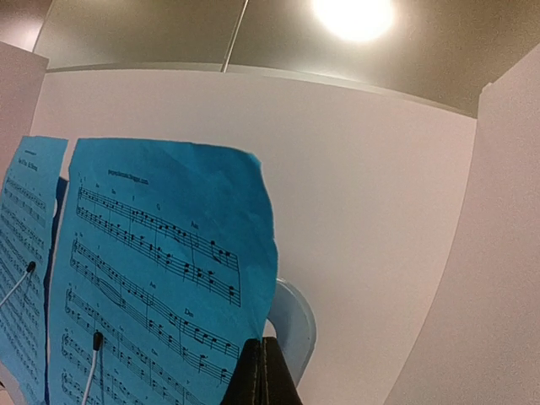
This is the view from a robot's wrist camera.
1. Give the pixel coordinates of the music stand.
(297,324)
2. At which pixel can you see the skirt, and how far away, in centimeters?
No skirt in this image
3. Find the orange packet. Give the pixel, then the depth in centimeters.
Orange packet not found
